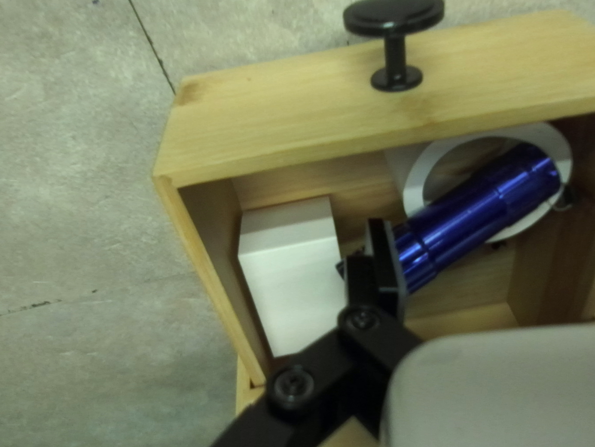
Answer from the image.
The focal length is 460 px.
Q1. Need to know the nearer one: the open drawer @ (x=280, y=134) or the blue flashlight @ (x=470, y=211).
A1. The open drawer.

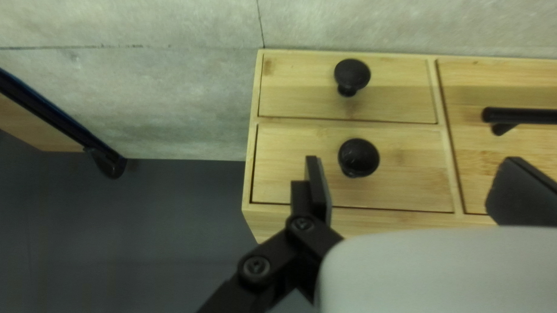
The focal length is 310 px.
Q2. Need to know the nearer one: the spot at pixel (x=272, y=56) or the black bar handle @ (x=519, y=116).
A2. The black bar handle @ (x=519, y=116).

